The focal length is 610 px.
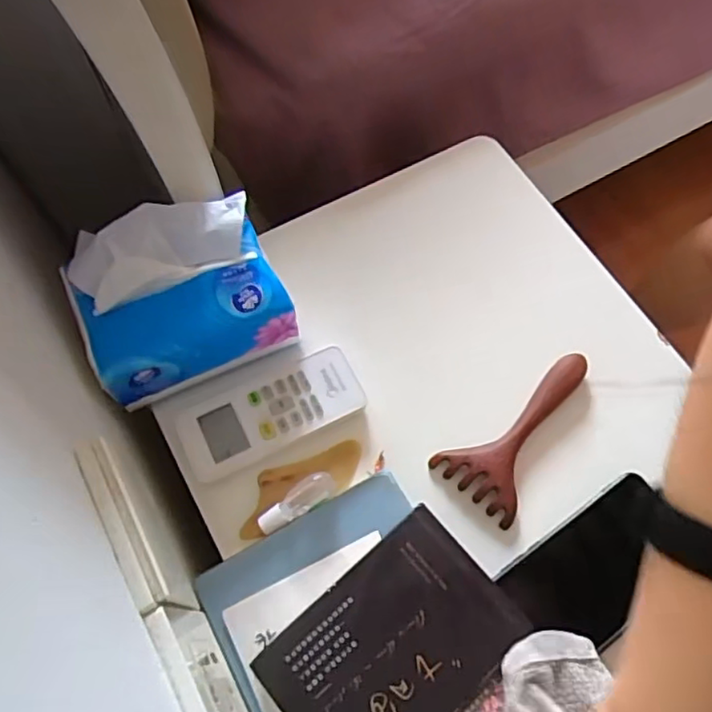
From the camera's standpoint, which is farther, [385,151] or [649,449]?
[385,151]

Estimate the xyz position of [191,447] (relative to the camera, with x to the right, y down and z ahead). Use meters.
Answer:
(-0.115, 0.064, 0.426)

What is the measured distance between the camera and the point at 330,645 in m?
0.357

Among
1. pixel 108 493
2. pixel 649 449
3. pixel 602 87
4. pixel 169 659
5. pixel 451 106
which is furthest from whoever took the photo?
pixel 602 87

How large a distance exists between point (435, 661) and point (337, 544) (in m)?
0.092

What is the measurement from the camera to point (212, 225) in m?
0.410

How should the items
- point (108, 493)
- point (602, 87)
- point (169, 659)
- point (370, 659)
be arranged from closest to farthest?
point (169, 659)
point (108, 493)
point (370, 659)
point (602, 87)

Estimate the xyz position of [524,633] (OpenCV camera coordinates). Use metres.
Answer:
(0.100, 0.164, 0.362)

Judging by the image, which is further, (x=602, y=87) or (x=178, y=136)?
(x=602, y=87)

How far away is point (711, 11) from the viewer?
73.5 centimetres

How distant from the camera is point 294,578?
15.35 inches

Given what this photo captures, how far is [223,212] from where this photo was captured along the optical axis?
416mm

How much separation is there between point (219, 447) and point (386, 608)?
0.503ft

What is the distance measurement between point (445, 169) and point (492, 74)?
0.136 m

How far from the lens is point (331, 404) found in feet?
1.434

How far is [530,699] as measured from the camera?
1.090 feet

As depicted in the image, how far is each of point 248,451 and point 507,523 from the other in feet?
0.609

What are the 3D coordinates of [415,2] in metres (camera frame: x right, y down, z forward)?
(0.052, -0.308, 0.533)

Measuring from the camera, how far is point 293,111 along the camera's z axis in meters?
0.553

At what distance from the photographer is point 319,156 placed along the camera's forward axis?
60.5 centimetres

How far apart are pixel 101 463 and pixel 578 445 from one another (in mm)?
333

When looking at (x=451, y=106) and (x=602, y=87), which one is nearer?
(x=451, y=106)
